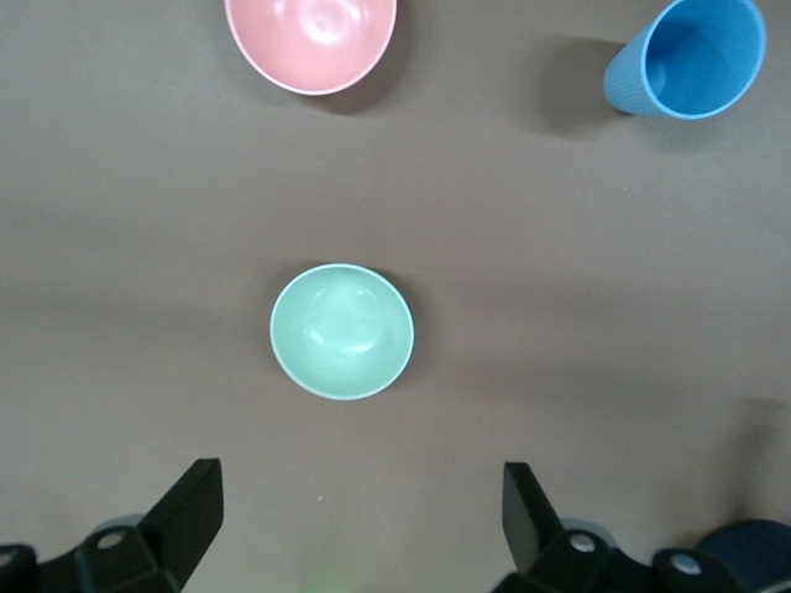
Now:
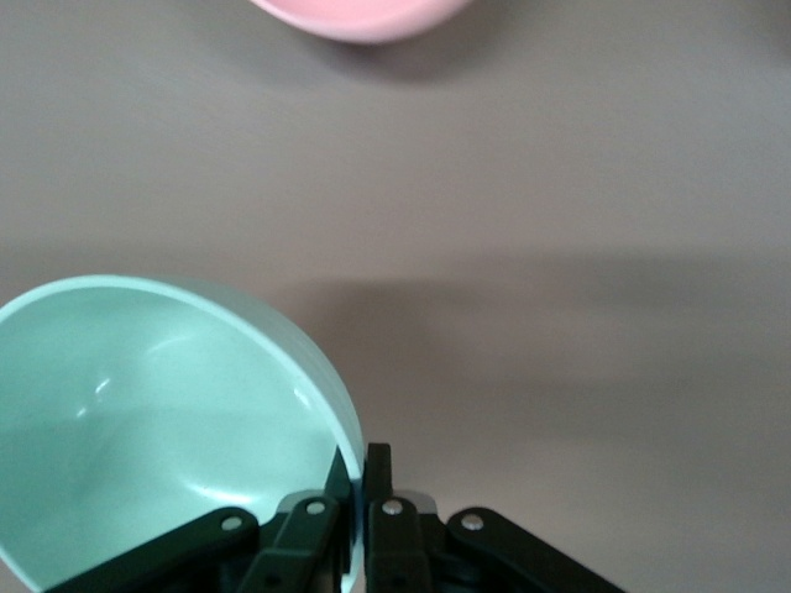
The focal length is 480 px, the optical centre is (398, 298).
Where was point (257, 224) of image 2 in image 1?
[243, 180]
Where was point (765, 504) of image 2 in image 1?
[517, 374]
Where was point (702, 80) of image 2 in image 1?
[489, 133]
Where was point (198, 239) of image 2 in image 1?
[207, 184]
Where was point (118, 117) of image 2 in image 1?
[168, 109]
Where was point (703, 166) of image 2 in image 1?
[488, 178]
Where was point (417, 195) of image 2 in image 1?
[335, 175]
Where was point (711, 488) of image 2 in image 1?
[488, 362]
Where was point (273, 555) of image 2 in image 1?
on the gripper
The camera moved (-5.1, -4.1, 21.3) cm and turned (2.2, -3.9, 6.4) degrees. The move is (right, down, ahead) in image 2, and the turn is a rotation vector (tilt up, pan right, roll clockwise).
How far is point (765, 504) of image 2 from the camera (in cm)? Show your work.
Same point in image 1: (517, 374)
Lens distortion: small
With the camera's turn undone = (517, 374) rotated by (-2.2, 3.9, -6.4) degrees = (562, 379)
Disparity in x = 562 - 765 = -203 px
Pixels from centre = 562 - 398 = 164 px
Depth = (focal length × move right - pixels from centre × move ahead) / disparity = (480 × (-5.1) - 164 × 21.3) / (-203) = (-2448 - 3493.2) / (-203) = -5941.2 / (-203) = 29.3 cm
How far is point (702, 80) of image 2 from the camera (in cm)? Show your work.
Same point in image 1: (489, 133)
Lens distortion: small
With the camera's turn undone = (489, 133) rotated by (-2.2, 3.9, -6.4) degrees = (504, 140)
Disparity in x = 504 - 702 = -198 px
Pixels from centre = 504 - 398 = 106 px
Depth = (focal length × move right - pixels from centre × move ahead) / disparity = (480 × (-5.1) - 106 × 21.3) / (-198) = (-2448 - 2257.8) / (-198) = -4705.8 / (-198) = 23.8 cm
